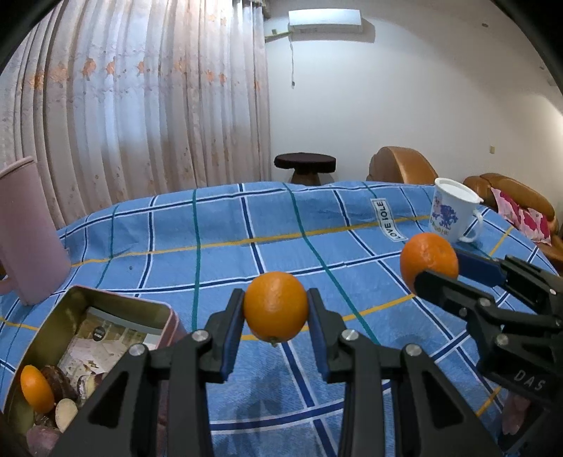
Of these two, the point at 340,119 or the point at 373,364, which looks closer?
the point at 373,364

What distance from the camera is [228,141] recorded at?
5.366 feet

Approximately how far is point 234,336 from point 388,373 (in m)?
0.065

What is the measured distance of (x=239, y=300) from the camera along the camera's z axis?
0.345 feet

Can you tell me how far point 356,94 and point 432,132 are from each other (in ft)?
3.195

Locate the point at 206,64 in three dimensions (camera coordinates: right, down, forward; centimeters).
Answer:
(-49.2, -125.6, 109.5)

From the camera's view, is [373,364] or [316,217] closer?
[373,364]

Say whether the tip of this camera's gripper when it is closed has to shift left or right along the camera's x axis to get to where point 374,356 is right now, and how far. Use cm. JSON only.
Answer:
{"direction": "right", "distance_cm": 3.6}

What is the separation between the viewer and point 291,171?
7.797 ft

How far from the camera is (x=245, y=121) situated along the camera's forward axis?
69.90 inches

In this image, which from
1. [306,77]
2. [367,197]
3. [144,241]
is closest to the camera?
[144,241]

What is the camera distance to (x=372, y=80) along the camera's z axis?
1.674 meters

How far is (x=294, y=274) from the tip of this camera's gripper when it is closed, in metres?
0.119

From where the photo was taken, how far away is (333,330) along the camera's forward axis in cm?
8.1

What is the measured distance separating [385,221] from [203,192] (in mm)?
312

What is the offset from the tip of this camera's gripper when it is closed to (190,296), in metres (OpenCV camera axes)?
(-0.092, 0.026, 0.086)

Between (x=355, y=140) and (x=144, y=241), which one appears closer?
(x=144, y=241)

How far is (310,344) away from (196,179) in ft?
4.696

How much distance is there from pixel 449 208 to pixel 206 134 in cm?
150.2

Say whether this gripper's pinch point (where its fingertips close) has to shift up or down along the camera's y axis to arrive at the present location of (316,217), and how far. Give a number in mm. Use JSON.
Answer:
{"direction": "up", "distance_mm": 70}

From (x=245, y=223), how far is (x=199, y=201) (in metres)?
0.084

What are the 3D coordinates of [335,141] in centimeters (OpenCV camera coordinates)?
(67.5, -110.6, 216.4)

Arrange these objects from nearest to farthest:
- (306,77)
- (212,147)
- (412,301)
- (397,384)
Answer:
(397,384), (412,301), (212,147), (306,77)

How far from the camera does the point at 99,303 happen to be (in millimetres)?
162

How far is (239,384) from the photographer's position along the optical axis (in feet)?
0.441

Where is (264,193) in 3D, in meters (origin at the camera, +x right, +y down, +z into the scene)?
(-0.017, -0.074, 0.331)

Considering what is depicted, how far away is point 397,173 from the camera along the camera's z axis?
3.712 ft
